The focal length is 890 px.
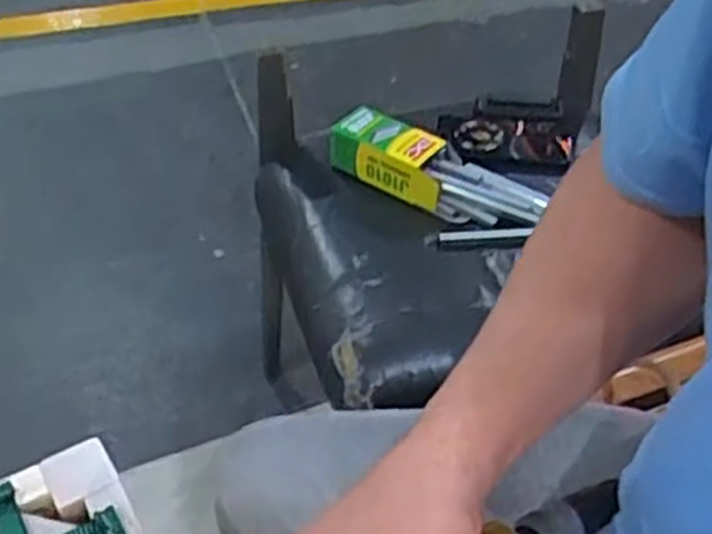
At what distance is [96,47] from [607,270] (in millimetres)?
2052

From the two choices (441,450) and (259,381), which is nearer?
(441,450)

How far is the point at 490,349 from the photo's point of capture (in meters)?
0.42

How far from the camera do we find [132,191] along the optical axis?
5.839 feet

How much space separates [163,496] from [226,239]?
55.8cm

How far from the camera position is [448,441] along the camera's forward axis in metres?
0.39

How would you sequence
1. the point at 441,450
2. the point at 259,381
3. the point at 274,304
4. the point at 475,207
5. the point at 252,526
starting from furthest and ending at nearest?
the point at 259,381, the point at 274,304, the point at 475,207, the point at 252,526, the point at 441,450

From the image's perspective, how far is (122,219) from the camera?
1.69m

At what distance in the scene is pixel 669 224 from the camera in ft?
1.41

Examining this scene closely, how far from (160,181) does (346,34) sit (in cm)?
65.3

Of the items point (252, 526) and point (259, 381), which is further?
point (259, 381)

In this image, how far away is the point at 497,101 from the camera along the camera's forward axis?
1.10 m

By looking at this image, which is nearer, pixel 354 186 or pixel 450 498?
pixel 450 498

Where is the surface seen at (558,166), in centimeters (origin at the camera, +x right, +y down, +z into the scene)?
(23.2, -11.5, 101.5)

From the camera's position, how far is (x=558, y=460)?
21.32 inches

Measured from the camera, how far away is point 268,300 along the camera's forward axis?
120.0 centimetres

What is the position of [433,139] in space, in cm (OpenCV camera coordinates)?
(8.5, -14.0, 97.4)

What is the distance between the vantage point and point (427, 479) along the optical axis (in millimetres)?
379

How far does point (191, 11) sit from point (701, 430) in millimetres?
2215

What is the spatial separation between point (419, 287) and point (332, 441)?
0.27m

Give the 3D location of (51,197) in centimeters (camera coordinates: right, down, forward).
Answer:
(-59.6, -13.6, 173.7)

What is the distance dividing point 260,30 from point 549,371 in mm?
1920

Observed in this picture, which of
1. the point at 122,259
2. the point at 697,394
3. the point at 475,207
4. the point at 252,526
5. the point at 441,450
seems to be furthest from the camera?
the point at 122,259
